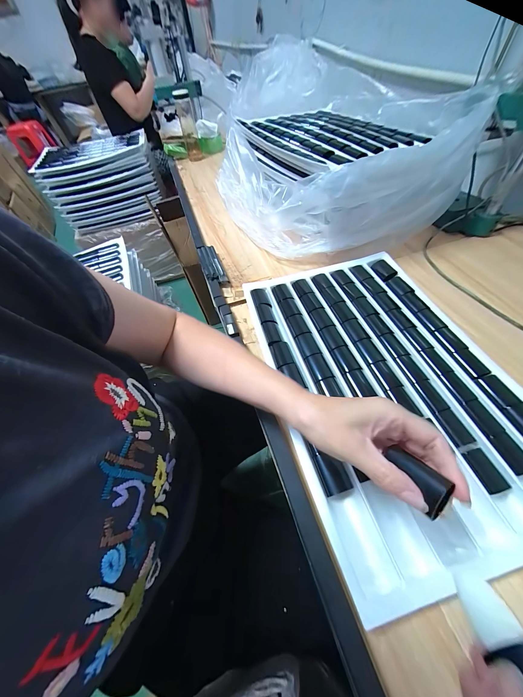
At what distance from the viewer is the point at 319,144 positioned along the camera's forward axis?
0.51m

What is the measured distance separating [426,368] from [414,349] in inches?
1.46

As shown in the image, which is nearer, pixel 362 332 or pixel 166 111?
pixel 362 332

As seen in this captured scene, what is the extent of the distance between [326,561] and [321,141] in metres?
0.75

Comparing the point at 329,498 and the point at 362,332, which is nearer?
the point at 329,498

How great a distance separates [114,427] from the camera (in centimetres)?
19.4

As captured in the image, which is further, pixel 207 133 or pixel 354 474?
pixel 207 133

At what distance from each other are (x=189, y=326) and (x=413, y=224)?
544 millimetres

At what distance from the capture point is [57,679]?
14.5 centimetres

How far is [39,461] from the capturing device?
0.15 metres

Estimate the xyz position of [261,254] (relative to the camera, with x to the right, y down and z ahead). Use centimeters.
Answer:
(0.0, -23.6, 58.3)

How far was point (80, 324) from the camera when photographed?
0.658 feet

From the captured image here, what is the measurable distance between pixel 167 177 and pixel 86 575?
1.72 m

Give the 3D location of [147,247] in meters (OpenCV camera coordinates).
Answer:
(-0.634, -0.565, 1.301)

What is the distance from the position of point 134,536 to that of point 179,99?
4.364 ft

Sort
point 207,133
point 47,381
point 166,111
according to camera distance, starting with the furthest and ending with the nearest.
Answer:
point 166,111 > point 207,133 > point 47,381

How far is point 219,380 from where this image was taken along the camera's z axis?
0.30 meters

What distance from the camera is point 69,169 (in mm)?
1108

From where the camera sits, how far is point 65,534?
153 millimetres

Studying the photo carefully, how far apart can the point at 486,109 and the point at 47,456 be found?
78.3 cm

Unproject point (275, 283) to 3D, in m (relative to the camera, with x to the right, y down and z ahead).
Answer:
(0.029, -0.137, 0.497)

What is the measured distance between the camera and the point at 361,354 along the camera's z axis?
15.22 inches

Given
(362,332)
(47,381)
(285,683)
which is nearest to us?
(47,381)
